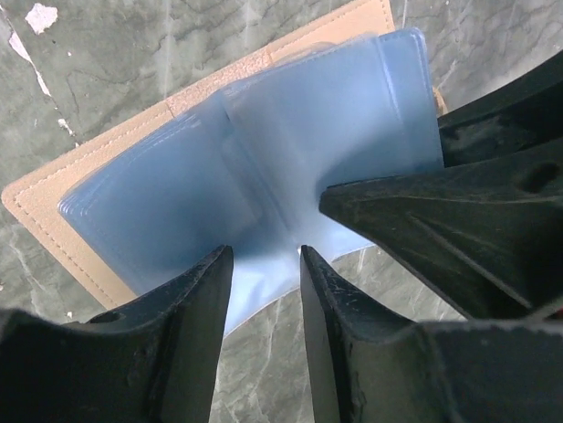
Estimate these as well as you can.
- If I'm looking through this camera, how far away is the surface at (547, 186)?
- 8.2 cm
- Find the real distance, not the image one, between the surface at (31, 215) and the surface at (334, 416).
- 11.3 cm
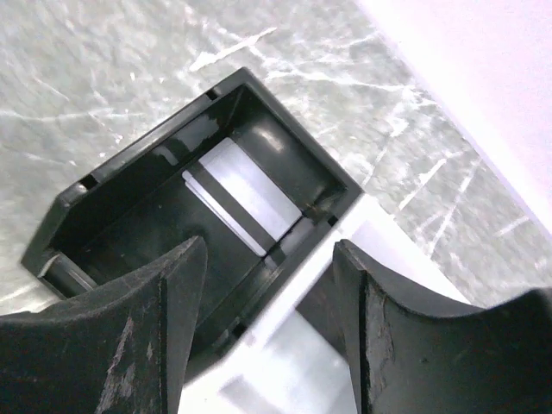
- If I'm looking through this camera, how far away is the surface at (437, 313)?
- 6.6 cm
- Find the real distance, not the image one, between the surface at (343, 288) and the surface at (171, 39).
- 27.9 cm
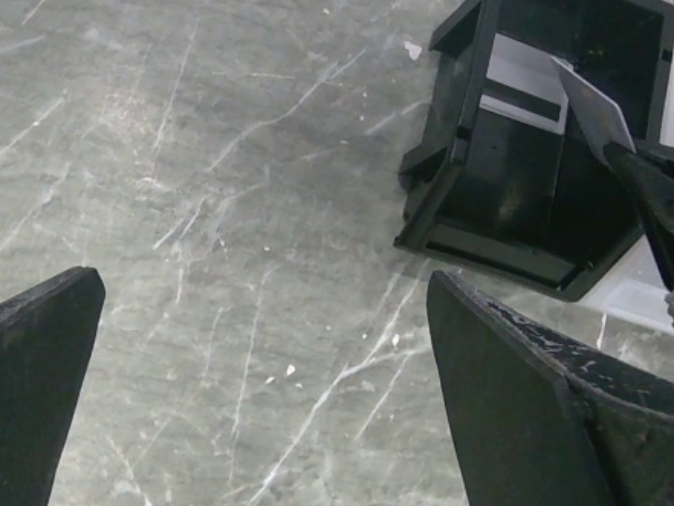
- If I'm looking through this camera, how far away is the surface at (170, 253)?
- 33.9 cm
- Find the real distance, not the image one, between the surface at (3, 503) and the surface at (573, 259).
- 33.8 cm
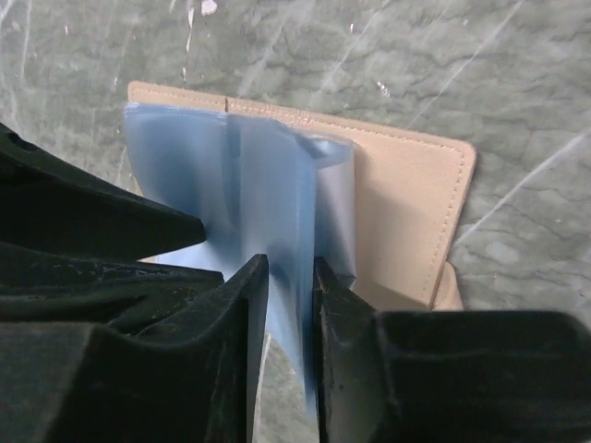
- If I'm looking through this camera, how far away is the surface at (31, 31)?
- 21.8 cm
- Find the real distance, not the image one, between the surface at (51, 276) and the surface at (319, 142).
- 9.6 cm
